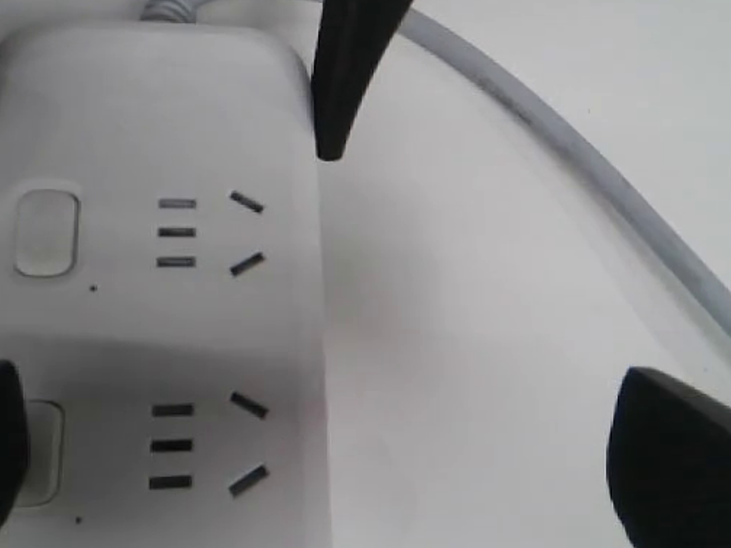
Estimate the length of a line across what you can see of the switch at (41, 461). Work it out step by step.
Physical span ≈ 1.9 cm
Opposite edges: (37, 505), (47, 400)
Span in the image = √((47 - 37)² + (505 - 400)²) = 105 px
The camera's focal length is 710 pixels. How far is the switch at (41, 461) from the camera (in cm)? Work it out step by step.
Distance = focal length × physical span / span in the image = 710 × 1.9 / 105 = 12.8 cm
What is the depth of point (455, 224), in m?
0.190
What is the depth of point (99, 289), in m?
0.144
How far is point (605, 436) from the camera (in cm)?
18.0
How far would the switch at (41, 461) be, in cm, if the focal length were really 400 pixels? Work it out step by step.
Distance = focal length × physical span / span in the image = 400 × 1.9 / 105 = 7.2 cm
